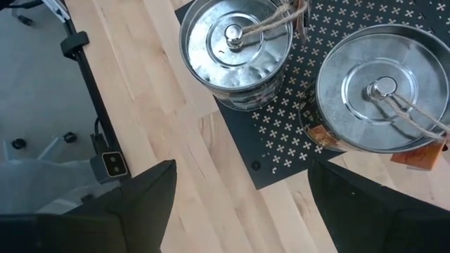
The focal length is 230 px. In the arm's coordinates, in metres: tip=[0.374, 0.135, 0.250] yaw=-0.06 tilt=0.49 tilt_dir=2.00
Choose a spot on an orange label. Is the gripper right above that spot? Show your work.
Orange label: at (420, 158)
Going straight down, the gripper lands at: (263, 154)
Error right in the image ≈ 0.098 m
Error up in the image ≈ 0.003 m
Image right, in the arm's axes = (cos(yaw), sin(yaw)) = (cos(-0.06), sin(-0.06)) = (0.998, -0.060)
Image up, in the arm's axes = (-sin(yaw), cos(yaw)) = (0.060, 0.998)
Move = error right × image right + error up × image up = 0.098 × (0.998, -0.060) + 0.003 × (0.060, 0.998) = (0.098, -0.003) m
New position = tip + move = (0.374, 0.135) + (0.098, -0.003) = (0.472, 0.132) m
Length of the move = √(0.098² + (-0.003)²) = 0.098 m
Lined up (within 0.02 m)? 0.098 ≥ 0.02, so no
